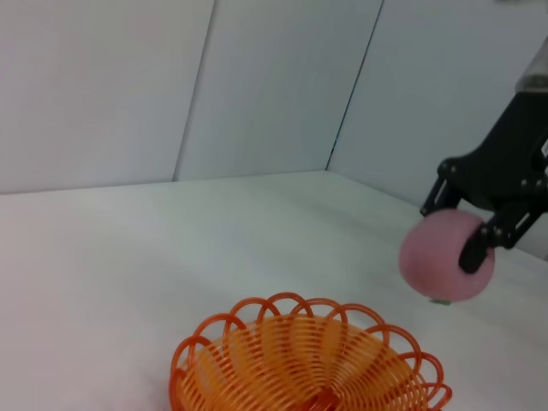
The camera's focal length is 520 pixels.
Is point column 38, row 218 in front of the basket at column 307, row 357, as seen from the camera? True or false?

False.

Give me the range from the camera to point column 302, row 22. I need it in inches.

26.3 in.

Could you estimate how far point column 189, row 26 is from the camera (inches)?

20.9 in.

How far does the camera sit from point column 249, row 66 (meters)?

0.625 m.

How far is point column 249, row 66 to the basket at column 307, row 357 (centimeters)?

40.2 cm.

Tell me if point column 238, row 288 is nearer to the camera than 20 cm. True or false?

False.

